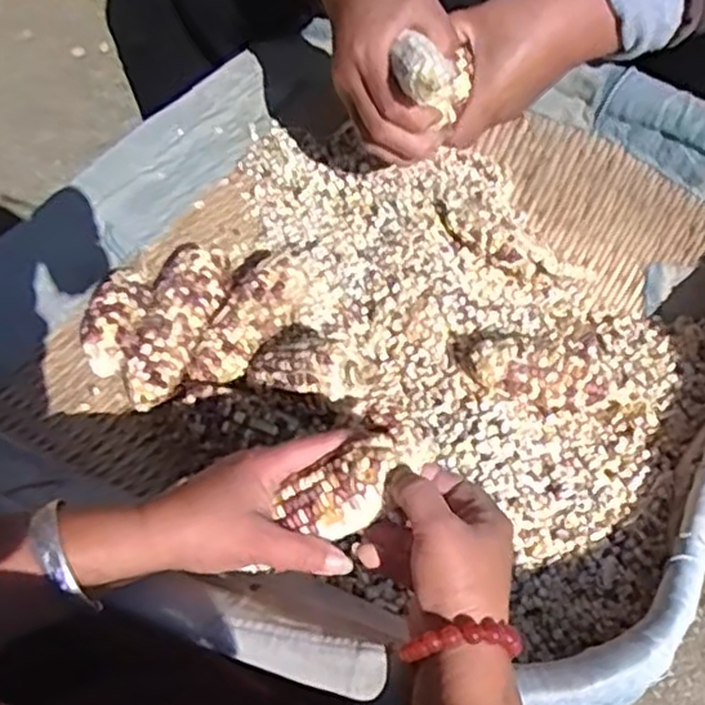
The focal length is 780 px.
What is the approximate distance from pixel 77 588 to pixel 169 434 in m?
0.240

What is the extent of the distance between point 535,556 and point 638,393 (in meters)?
0.178

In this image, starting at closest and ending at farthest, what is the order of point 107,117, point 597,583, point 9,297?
point 597,583 < point 9,297 < point 107,117

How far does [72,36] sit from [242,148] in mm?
691

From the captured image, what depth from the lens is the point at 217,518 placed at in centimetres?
40.0

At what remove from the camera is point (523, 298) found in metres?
0.706

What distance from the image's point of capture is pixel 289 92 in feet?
2.869

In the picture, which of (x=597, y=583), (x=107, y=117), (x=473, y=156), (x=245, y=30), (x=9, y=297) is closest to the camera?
(x=597, y=583)

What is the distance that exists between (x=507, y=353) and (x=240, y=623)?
0.291 m

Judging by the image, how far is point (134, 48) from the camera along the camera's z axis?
130.6cm

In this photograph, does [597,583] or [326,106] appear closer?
[597,583]

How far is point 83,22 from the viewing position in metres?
1.367

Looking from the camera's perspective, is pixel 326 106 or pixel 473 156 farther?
pixel 326 106

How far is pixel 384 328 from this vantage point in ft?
2.207

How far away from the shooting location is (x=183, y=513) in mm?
400

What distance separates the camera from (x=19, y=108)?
3.888 feet

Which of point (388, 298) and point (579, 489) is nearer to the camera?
point (579, 489)

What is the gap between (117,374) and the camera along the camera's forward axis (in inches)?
24.96

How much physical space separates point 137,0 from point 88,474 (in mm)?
908

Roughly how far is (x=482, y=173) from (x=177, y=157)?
30.5cm

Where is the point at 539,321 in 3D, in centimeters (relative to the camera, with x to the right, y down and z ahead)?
(16.2, -2.4, 67.9)

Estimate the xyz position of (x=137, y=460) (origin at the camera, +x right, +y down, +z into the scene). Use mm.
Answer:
(-163, 84, 592)

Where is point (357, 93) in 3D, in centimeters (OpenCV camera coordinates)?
(0.5, -19.3, 63.2)
